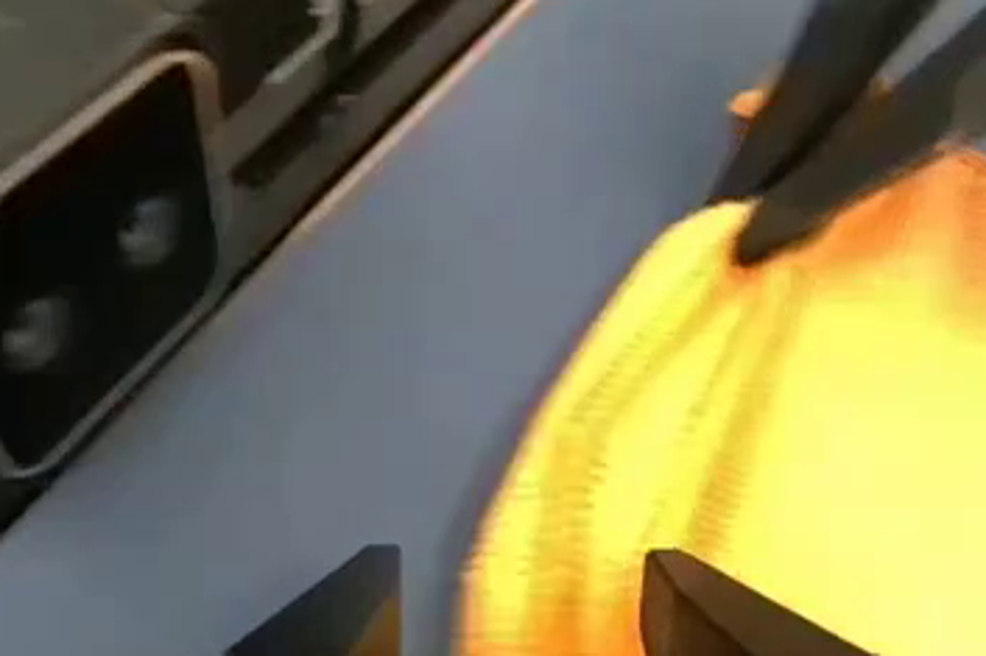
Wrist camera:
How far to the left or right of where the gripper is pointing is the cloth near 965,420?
7.9 cm to the right, more or less.
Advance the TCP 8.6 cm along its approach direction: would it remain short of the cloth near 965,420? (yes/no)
no
